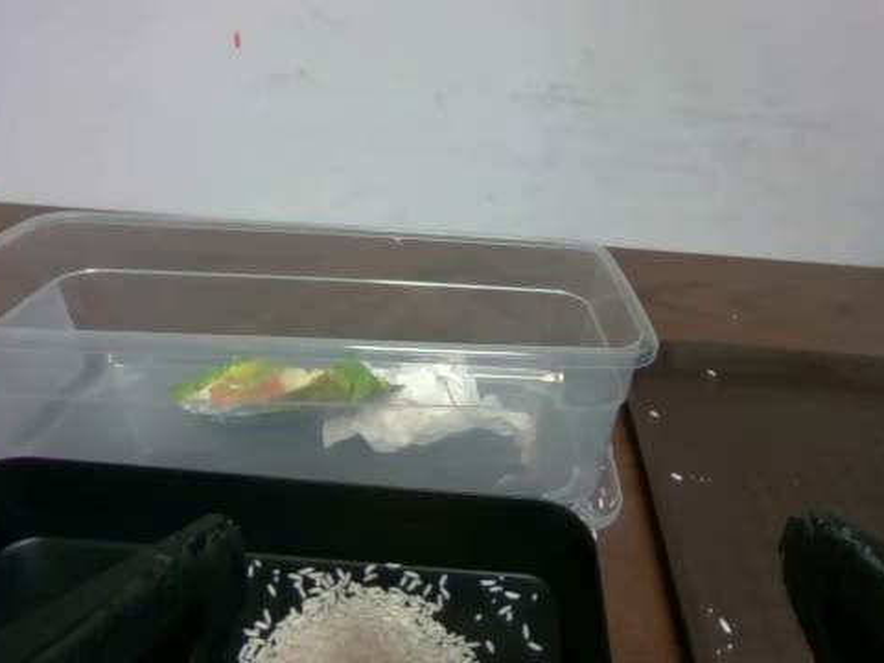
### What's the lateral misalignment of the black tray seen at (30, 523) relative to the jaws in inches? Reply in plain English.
Relative to the jaws, the side-to-side position of the black tray seen at (30, 523) is 8.5 in to the left.

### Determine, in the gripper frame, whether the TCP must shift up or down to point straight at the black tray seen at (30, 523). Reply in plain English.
For pointing at the black tray seen at (30, 523), the required vertical shift in the tool frame is down.

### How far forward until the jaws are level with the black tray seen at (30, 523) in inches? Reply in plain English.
The gripper's remaining advance to be level with the black tray seen at (30, 523) is 5.1 in.

